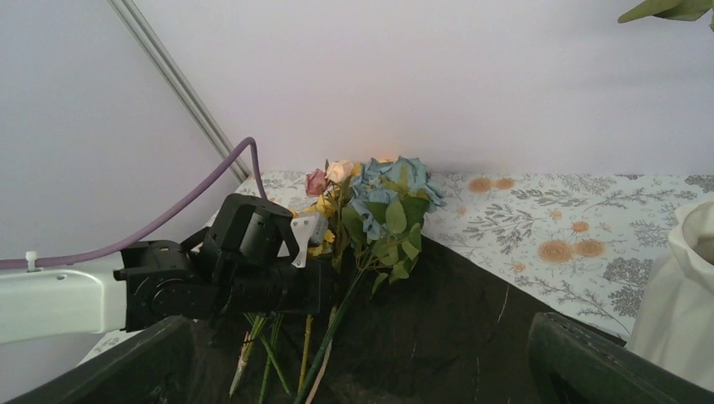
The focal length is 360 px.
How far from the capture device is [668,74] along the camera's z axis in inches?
16.62

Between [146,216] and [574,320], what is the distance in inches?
31.54

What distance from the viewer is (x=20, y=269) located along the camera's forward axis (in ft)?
0.910

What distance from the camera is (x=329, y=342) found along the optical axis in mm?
492

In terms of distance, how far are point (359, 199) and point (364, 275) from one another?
0.386ft

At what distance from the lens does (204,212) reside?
88.4 cm

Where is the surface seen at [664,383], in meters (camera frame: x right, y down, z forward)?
(0.049, 0.029, 0.058)

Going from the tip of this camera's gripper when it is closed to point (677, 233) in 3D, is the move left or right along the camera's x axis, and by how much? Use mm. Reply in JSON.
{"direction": "right", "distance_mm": 171}

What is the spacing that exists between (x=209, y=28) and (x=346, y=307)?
566 millimetres

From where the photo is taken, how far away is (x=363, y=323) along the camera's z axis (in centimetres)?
50.2

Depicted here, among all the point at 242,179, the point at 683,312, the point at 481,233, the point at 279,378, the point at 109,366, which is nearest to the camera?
the point at 109,366

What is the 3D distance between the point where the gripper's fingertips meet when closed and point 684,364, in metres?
0.239

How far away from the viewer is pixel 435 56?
529mm

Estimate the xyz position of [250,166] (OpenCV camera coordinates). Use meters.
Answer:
(-0.285, -0.103, 0.950)

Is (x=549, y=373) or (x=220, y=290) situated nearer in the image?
(x=549, y=373)

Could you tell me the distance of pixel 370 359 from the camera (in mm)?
458

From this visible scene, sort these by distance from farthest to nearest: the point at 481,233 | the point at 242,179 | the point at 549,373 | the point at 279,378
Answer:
the point at 242,179 > the point at 481,233 > the point at 279,378 > the point at 549,373

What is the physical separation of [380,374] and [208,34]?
2.173ft

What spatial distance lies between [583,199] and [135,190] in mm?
829

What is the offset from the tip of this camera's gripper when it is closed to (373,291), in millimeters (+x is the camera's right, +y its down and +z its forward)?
(20, 93, 437)

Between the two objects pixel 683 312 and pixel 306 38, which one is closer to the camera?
pixel 683 312

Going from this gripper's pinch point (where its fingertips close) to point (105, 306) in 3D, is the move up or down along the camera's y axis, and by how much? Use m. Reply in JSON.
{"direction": "down", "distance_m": 0.049}

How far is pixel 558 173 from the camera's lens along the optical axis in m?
0.579

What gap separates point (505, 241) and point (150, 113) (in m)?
0.748

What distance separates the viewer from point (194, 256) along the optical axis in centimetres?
37.7

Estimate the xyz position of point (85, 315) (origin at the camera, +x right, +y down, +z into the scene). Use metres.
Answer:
(-0.220, 0.088, 0.288)

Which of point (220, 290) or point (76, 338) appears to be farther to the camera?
point (76, 338)
